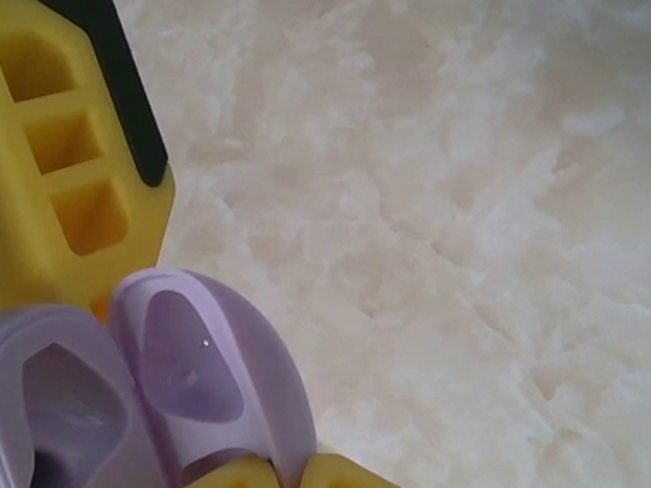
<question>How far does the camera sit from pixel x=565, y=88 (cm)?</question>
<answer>32.6 centimetres.</answer>
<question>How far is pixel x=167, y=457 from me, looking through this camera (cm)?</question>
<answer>9.7 centimetres.</answer>
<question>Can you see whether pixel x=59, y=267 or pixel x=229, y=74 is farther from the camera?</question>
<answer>Pixel x=229, y=74.</answer>
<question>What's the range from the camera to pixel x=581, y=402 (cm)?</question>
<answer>27.4 centimetres.</answer>
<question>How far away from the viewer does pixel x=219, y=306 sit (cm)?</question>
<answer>8.9 centimetres.</answer>
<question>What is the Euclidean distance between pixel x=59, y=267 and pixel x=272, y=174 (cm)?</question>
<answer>28.9 centimetres.</answer>
